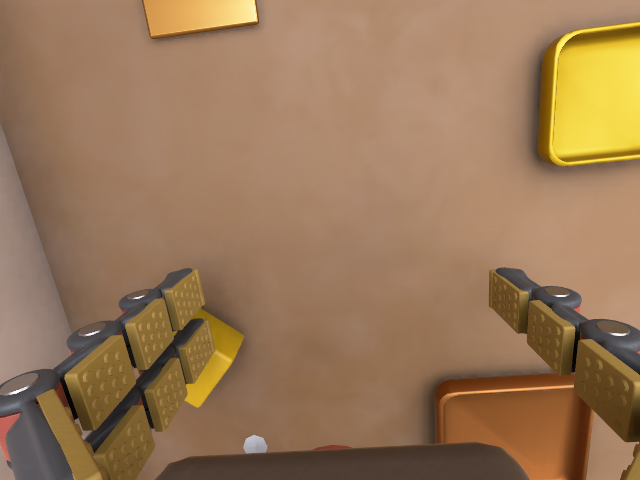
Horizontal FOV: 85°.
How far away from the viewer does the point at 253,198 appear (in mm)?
195

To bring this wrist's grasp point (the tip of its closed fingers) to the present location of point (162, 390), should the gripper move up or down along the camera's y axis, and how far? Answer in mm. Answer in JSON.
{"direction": "down", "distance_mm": 26}

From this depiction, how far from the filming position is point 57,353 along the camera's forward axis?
211 mm

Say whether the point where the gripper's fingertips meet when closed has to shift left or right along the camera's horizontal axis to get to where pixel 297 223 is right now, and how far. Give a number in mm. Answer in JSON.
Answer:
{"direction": "left", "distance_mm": 24}

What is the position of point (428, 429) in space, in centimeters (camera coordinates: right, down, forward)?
(7.2, 12.5, 23.2)

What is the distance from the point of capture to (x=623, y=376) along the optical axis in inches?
3.42

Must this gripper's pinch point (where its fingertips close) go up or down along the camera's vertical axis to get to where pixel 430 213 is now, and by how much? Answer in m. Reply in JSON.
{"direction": "up", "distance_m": 0.042}

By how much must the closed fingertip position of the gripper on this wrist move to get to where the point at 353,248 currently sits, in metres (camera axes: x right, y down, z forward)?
(0.008, -0.023, 0.034)

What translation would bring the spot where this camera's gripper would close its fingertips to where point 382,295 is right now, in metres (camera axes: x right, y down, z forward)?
(0.026, 0.005, 0.041)

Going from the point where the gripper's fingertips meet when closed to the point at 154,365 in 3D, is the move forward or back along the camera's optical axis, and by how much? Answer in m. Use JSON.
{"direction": "back", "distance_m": 0.030}

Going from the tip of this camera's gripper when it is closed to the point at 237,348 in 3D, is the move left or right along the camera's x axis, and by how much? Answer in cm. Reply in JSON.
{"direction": "left", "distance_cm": 5.9}

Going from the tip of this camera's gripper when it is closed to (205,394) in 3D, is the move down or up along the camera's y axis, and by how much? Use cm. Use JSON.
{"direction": "down", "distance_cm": 6.0}

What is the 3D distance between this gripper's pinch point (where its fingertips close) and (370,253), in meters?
0.04

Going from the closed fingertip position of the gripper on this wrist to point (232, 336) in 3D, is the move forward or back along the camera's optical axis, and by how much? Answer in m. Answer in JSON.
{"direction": "forward", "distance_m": 0.043}

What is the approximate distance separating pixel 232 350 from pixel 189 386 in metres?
0.03

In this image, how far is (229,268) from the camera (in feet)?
0.68

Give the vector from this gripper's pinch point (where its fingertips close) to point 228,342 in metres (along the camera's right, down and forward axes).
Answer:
(-0.064, 0.031, 0.036)

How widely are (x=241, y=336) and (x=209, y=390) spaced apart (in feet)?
0.11

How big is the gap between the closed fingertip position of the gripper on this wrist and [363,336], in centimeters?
6.0
